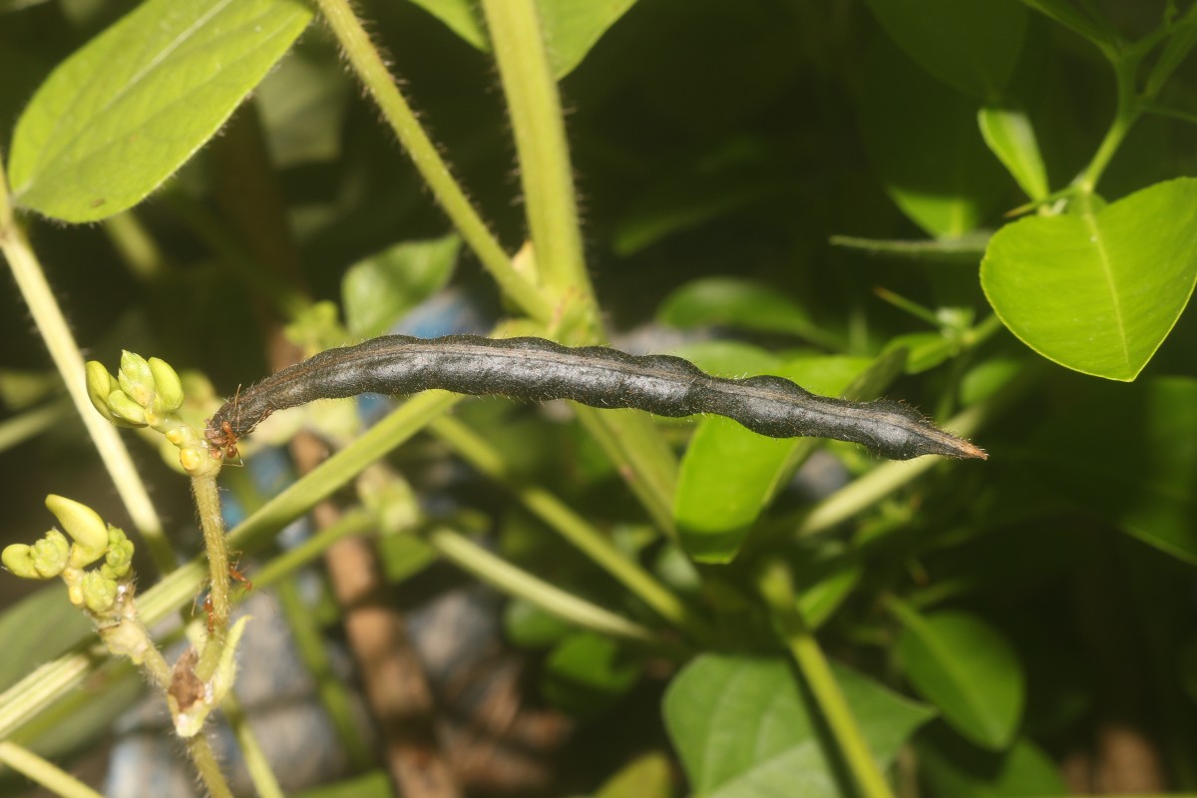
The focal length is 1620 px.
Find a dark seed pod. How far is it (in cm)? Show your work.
Location: (589, 389)
Opposite edges: (229, 401), (984, 455)
Apparent size = √((984 − 229)² + (455 − 401)²) = 757 px
Real size ≈ 5.8 cm
Distance = focal length × real size ÷ apparent size = 1620 × 5.8 ÷ 757 = 12.4 cm
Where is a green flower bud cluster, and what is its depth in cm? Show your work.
Location: (149, 406)
Opposite edges: (91, 360), (219, 467)
Apparent size = √((219 − 91)² + (467 − 360)²) = 167 px
Real size ≈ 1.3 cm
Distance = focal length × real size ÷ apparent size = 1620 × 1.3 ÷ 167 = 12.6 cm
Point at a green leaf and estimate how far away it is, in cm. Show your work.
Location: (743, 467)
Opposite edges: (681, 544), (830, 357)
Apparent size = √((830 − 681)² + (544 − 357)²) = 239 px
Real size ≈ 2.3 cm
Distance = focal length × real size ÷ apparent size = 1620 × 2.3 ÷ 239 = 15.6 cm
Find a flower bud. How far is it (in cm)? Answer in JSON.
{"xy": [80, 529], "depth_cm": 12.9}
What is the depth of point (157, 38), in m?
0.163
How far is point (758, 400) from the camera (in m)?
0.123
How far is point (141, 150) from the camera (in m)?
0.154
